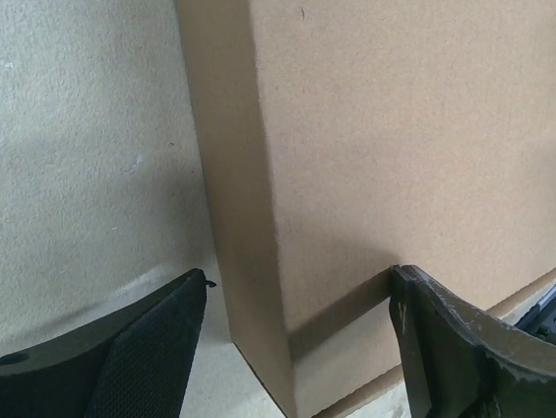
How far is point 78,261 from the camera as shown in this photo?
15.0cm

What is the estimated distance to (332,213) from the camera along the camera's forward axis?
12.4 centimetres

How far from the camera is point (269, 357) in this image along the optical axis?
5.76 inches

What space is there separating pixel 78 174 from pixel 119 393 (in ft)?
0.255

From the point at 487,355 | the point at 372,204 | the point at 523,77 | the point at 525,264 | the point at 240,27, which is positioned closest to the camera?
the point at 487,355

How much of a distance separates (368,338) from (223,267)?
64 millimetres

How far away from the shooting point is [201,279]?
0.147 m

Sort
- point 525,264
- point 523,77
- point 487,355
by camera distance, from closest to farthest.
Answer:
point 487,355
point 523,77
point 525,264

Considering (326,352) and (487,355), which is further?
(326,352)

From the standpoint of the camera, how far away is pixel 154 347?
4.31 inches

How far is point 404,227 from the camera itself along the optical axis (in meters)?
0.142

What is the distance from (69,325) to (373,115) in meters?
0.123

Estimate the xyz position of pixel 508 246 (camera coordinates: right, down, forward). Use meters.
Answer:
(0.104, 0.017, 0.180)

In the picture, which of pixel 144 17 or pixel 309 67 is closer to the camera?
pixel 309 67

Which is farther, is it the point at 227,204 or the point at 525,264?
the point at 525,264

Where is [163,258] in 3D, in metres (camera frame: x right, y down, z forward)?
(-0.043, 0.019, 0.168)

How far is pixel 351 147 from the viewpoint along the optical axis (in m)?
0.121

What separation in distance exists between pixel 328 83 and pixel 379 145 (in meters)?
0.027

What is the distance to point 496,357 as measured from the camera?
0.232 ft

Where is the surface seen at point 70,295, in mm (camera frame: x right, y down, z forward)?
(-69, 29, 150)

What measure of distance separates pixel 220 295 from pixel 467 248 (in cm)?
10.5

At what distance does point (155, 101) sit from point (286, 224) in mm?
71

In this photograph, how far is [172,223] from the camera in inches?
6.57
